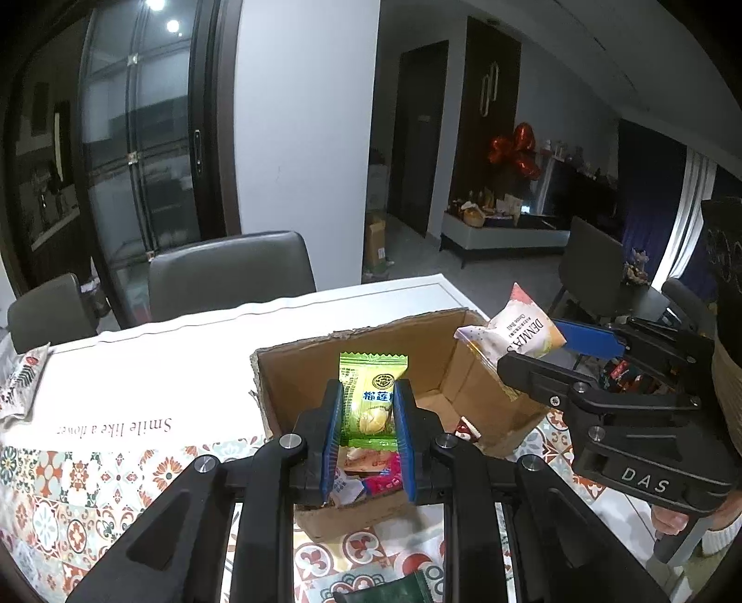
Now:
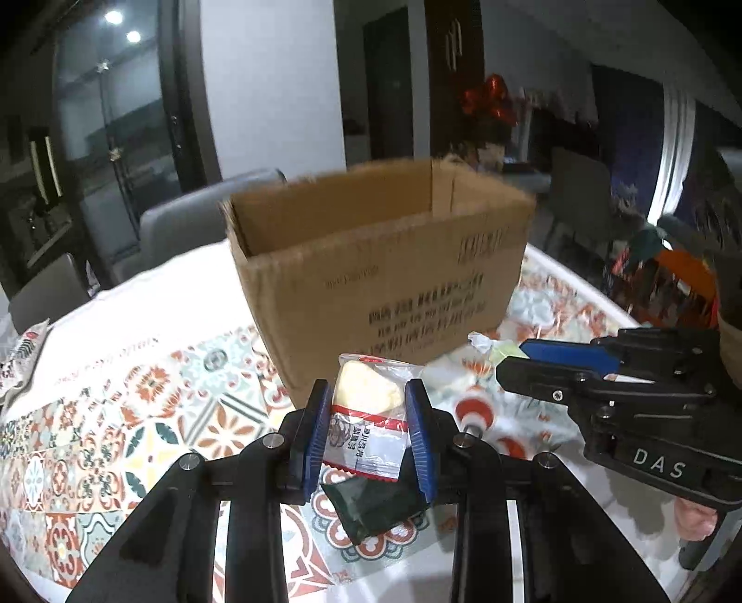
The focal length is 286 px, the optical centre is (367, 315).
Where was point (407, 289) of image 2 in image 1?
hidden
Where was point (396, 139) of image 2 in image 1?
[416, 177]
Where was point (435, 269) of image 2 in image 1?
hidden
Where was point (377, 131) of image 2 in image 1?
[399, 165]
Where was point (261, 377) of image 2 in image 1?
hidden
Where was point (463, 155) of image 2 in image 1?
[481, 204]
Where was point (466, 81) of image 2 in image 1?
[495, 128]
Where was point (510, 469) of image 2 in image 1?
on the gripper
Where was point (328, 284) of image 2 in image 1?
[361, 511]
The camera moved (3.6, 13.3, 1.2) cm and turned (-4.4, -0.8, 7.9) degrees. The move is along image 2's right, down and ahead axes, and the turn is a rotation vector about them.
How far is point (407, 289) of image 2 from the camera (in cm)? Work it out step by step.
Match in image 1: hidden, so can't triangulate
Estimated depth: about 18.5 cm
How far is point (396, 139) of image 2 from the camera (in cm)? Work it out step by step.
Match in image 1: (416, 177)
Lens distortion: too large to triangulate
Estimated depth: about 261.7 cm
